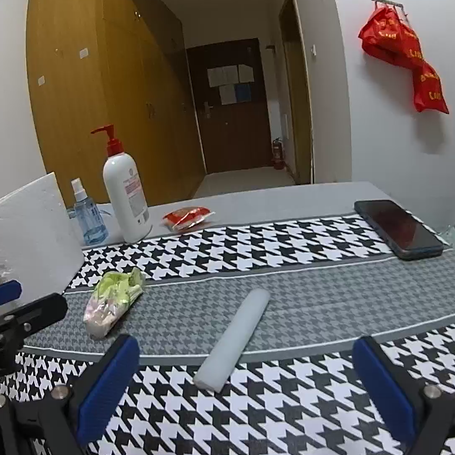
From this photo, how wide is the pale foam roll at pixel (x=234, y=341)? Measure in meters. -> 0.021m
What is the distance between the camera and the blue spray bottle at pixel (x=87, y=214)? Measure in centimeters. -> 40.5cm
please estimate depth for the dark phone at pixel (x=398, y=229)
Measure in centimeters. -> 30.6cm
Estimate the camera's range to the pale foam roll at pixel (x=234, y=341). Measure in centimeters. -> 19.8cm
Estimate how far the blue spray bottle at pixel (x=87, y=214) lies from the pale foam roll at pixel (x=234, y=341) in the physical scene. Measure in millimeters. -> 381mm
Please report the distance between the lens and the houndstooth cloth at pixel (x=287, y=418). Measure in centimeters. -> 14.8cm
